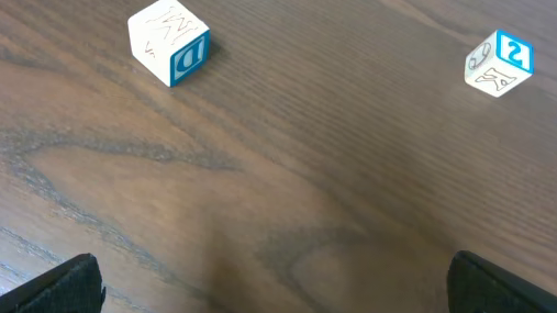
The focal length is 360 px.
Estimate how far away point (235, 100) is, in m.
0.209
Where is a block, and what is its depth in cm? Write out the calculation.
Pixel: (500, 62)
Endpoints: (482, 44), (516, 84)
Apparent span = √((516 - 482)² + (84 - 44)²) = 52 px
Real span ≈ 3.7 cm
Depth = focal length × real span / apparent span = 360 × 3.7 / 52 = 25.6 cm
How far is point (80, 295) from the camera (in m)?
0.087
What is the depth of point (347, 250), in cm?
18.8
